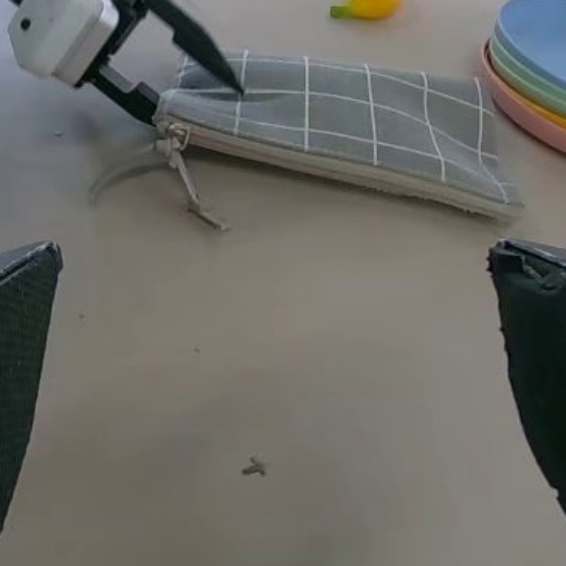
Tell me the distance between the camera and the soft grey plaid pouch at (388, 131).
about 37.4 centimetres
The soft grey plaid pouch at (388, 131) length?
about 21.5 centimetres
